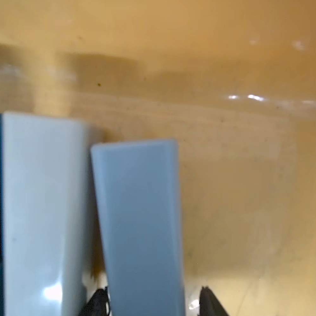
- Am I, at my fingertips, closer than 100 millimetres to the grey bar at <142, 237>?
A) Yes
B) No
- A
